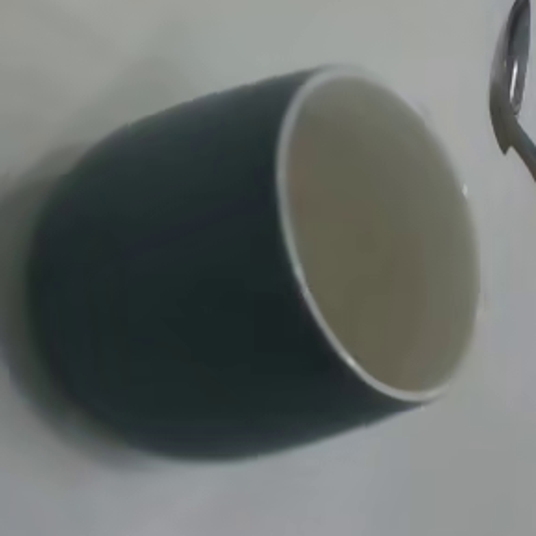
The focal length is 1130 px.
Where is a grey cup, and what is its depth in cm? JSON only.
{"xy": [191, 275], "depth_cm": 25.5}
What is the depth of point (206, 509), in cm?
33.4
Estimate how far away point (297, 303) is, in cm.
24.2
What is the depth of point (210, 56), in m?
0.386
